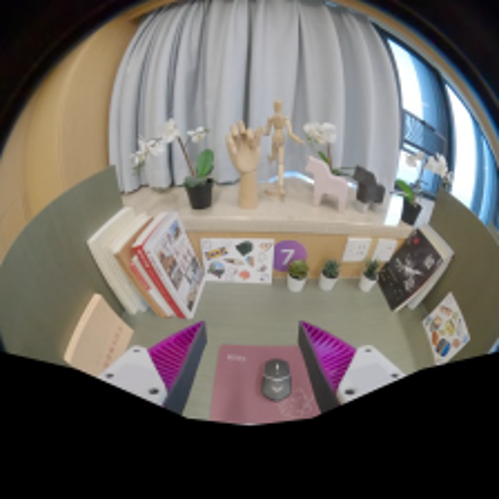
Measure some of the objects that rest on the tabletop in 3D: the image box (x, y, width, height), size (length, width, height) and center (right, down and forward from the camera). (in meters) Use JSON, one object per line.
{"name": "small potted succulent", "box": [287, 261, 23, 31], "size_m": [0.064, 0.034, 0.093], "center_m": [0.143, 0.087, 0.567]}

